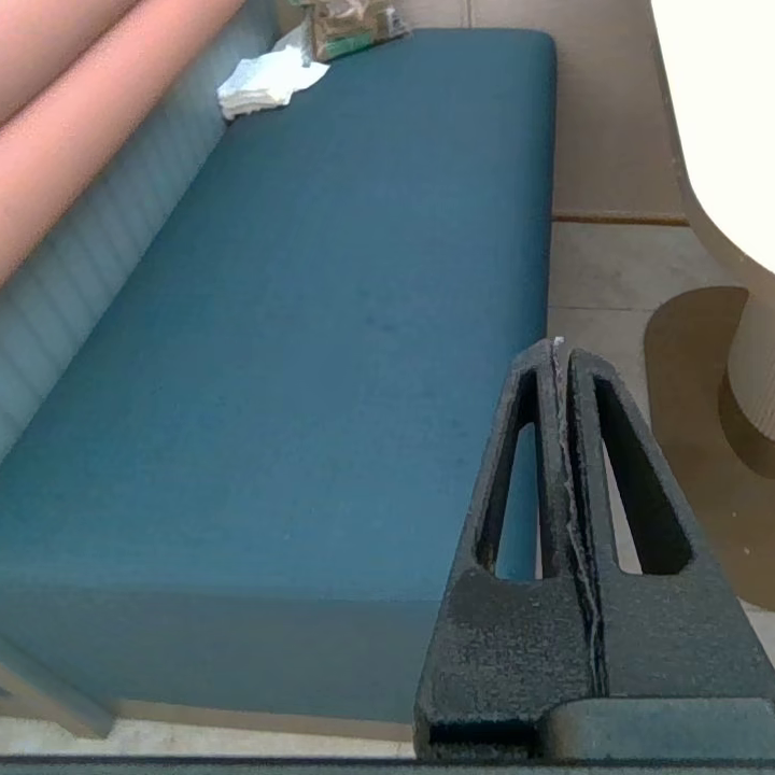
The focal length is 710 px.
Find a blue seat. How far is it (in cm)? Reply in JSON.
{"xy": [205, 541], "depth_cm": 59.3}
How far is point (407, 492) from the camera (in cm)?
62.5
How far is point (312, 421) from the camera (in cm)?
68.4
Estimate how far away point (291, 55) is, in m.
1.300
